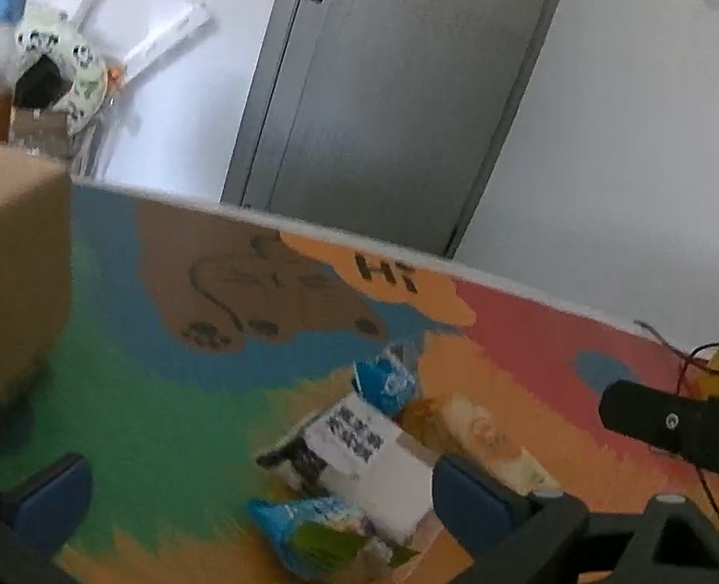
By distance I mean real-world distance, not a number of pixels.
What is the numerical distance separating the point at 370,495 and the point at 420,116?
5.951 ft

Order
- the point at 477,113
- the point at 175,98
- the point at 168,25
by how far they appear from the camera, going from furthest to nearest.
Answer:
the point at 477,113 → the point at 175,98 → the point at 168,25

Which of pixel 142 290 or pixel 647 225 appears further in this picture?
pixel 647 225

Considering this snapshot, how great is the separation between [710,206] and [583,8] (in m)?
0.890

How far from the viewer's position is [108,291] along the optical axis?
1.019 ft

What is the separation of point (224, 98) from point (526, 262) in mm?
1083

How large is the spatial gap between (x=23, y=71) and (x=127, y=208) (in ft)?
4.081

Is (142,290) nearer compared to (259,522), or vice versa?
(259,522)

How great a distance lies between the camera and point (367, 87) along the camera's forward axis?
180.3 cm

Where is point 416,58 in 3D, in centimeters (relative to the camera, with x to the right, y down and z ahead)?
(21.0, -77.1, 177.3)

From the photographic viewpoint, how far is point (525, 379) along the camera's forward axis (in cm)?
39.8

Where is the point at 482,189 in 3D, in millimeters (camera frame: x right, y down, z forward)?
(456, -372, 2031)

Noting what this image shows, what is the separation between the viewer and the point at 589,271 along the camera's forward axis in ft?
4.540

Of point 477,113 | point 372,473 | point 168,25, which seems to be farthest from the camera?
point 477,113

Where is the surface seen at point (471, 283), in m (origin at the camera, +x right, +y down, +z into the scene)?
(0.103, -0.009, 0.511)

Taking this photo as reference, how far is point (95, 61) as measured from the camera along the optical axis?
51.74 inches

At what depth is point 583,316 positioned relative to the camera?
54.9 cm

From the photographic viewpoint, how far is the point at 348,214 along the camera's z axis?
6.688 ft

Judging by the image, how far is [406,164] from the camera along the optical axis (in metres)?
1.967

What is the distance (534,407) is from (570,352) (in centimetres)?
11.8

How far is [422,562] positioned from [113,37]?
5.803ft

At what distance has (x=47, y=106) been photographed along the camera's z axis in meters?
1.373

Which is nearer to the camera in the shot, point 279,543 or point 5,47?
point 279,543
